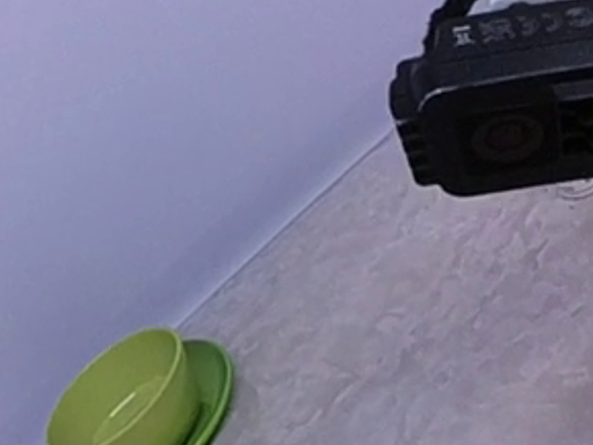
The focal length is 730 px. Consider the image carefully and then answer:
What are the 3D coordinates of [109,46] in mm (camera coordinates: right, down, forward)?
(-153, -148, 577)

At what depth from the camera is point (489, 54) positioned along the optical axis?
134mm

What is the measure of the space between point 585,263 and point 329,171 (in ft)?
1.14

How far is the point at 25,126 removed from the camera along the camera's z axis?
0.55 m

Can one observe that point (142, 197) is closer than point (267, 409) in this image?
No

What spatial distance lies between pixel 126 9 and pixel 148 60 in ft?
0.16

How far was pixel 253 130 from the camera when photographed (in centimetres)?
65.3

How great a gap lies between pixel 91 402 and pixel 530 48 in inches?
16.68

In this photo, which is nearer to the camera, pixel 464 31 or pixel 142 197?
pixel 464 31

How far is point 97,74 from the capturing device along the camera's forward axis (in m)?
0.57

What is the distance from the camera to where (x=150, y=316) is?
61.9cm

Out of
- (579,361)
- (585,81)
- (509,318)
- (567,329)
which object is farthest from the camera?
(509,318)

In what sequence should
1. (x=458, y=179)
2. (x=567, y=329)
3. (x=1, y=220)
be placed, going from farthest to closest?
(x=1, y=220), (x=567, y=329), (x=458, y=179)

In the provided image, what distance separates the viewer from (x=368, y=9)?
705 mm

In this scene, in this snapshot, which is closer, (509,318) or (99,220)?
(509,318)

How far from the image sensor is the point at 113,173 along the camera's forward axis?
0.59 m

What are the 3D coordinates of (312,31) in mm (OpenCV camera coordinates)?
(15, -182, 675)

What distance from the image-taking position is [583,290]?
370 millimetres

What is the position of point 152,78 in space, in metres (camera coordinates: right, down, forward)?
(-0.121, -0.123, 0.599)

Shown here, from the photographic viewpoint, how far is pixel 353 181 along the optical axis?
637 millimetres

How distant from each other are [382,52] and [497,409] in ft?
1.52

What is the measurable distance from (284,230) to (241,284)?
0.08m

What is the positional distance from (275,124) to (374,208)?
0.466ft
